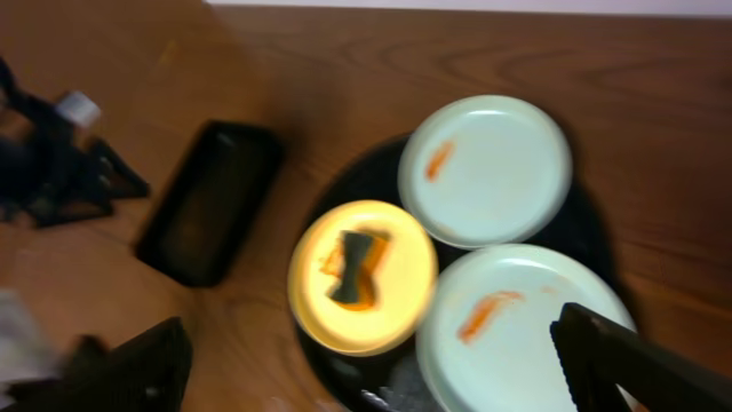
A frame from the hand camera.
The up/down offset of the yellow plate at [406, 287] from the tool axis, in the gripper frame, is 8 in down.
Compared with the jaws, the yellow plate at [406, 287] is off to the right.
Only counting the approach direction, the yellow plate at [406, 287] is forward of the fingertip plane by 11 in.
